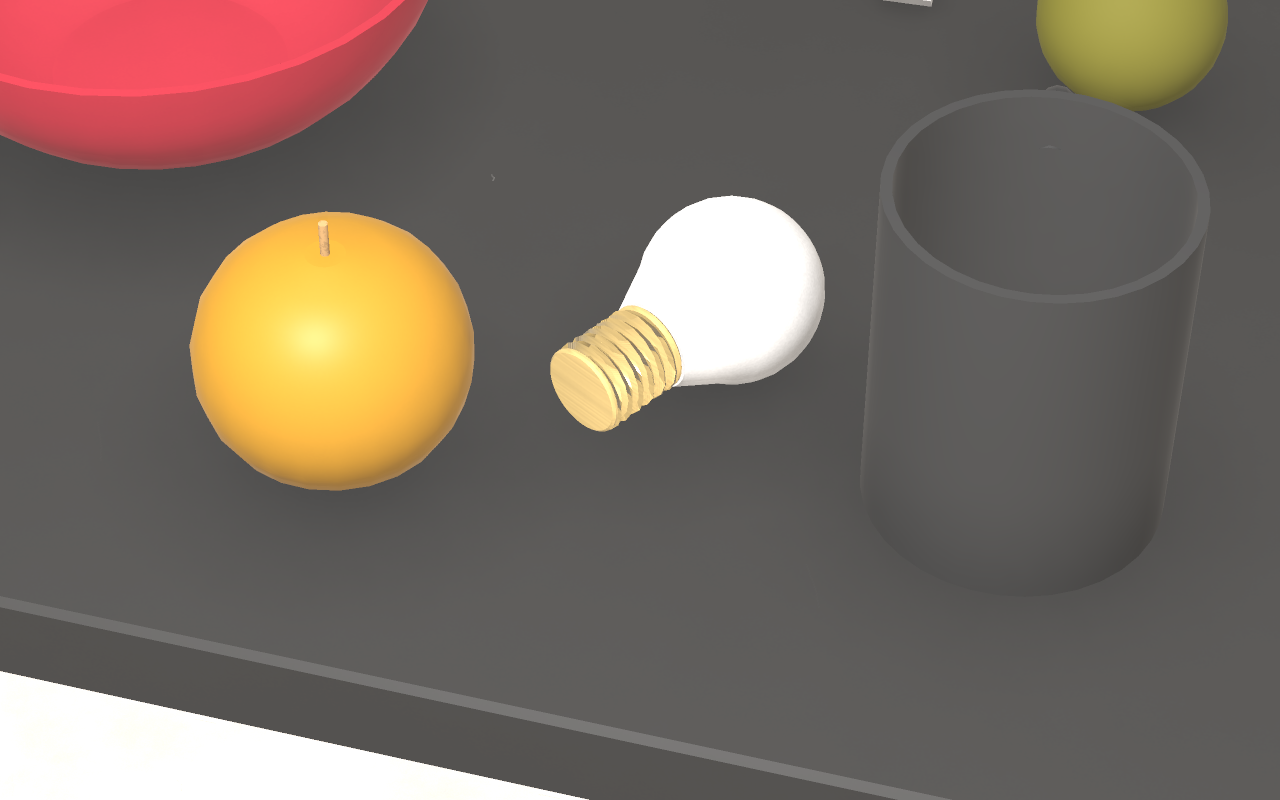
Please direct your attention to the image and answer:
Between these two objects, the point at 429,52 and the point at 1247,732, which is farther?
the point at 429,52

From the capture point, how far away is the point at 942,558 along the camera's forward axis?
0.880m

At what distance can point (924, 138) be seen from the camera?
2.820ft

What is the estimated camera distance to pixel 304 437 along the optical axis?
86.7 centimetres

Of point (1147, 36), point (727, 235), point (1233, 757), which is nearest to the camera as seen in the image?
point (1233, 757)

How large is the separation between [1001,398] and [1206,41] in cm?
20.6

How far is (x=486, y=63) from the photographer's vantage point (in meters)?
1.040

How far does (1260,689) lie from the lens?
858 mm

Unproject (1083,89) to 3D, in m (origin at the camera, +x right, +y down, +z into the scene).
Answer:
(0.131, -0.092, 1.005)

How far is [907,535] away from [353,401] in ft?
0.486

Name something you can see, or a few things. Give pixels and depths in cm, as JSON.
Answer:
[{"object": "bulb", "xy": [698, 312], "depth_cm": 90.1}]

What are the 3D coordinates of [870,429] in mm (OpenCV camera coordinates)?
(60, 8, 884)

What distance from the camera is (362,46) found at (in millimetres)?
955

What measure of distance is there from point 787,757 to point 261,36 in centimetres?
32.3

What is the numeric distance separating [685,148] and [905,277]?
19.3 cm

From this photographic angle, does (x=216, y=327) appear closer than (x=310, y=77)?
Yes

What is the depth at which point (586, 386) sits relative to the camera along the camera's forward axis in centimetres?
89.5

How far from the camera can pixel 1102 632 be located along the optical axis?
34.34 inches
